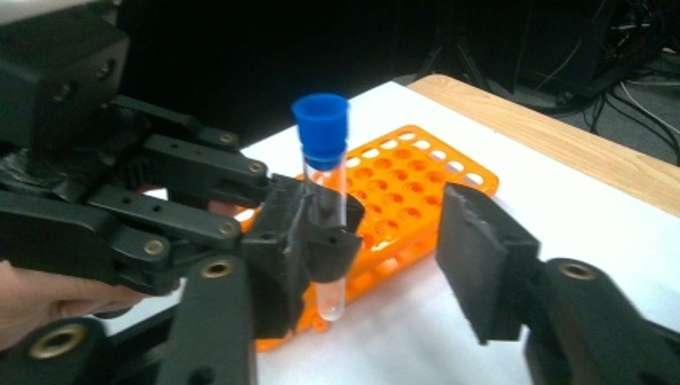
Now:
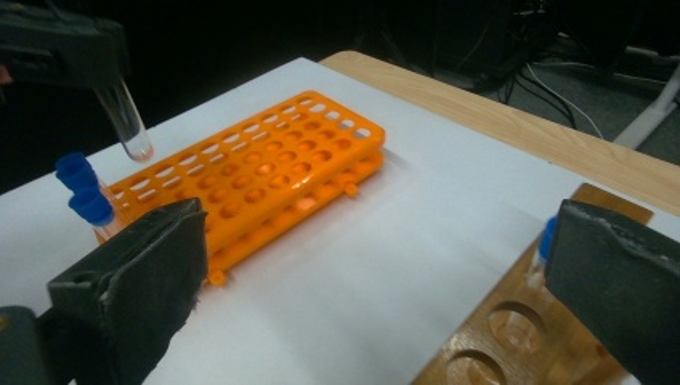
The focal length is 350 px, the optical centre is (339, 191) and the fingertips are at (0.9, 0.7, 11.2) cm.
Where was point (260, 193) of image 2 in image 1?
[367, 238]
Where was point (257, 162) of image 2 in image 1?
[362, 203]
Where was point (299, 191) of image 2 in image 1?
[409, 240]
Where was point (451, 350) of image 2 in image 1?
out of view
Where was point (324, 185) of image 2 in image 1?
[433, 234]
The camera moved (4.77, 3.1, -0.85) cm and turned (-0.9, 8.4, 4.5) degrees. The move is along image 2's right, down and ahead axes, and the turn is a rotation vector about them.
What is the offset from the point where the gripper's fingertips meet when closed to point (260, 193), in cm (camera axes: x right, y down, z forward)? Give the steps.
In image 1: (367, 238)
Lens distortion: small
Corrected for the turn = (367, 238) rotated by (0.9, -8.4, -4.5) degrees = (319, 232)
Disparity in x = 319 - 260 = 59 px
Pixels from centre = 319 - 339 = -20 px
Depth = (focal length * move right - pixels from centre * move ahead) / disparity = (350 * 4.77 - (-20) * (-0.85)) / 59 = (1669.5 - 17) / 59 = 1652.5 / 59 = 28.0 cm
Right of the camera = (x - centre x) * depth / focal length = (260 - 339) * 28.0 / 350 = -6.3 cm
Down from the camera = (y - centre y) * depth / focal length = (193 - 191) * 28.0 / 350 = 0.2 cm
From the fingertips = (right, down, depth) - fingertips = (-6.3, 0.2, 28.0) - (0.9, 0.7, 11.2) = (-7.2, -0.5, 16.8) cm
Between the fingers? no
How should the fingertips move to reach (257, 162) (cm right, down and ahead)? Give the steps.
In image 1: (362, 203)
Lens distortion: small
Corrected for the turn = (362, 203) rotated by (0.9, -8.4, -4.5) degrees = (311, 198)
Disparity in x = 311 - 257 = 54 px
Pixels from centre = 311 - 339 = -28 px
Depth = (focal length * move right - pixels from centre * move ahead) / disparity = (350 * 4.77 - (-28) * (-0.85)) / 54 = (1669.5 - 23.8) / 54 = 1645.7 / 54 = 30.5 cm
Right of the camera = (x - centre x) * depth / focal length = (257 - 339) * 30.5 / 350 = -7.1 cm
Down from the camera = (y - centre y) * depth / focal length = (162 - 191) * 30.5 / 350 = -2.5 cm
From the fingertips = (right, down, depth) - fingertips = (-7.1, -2.5, 30.5) - (0.9, 0.7, 11.2) = (-8.0, -3.2, 19.3) cm
Between the fingers? no
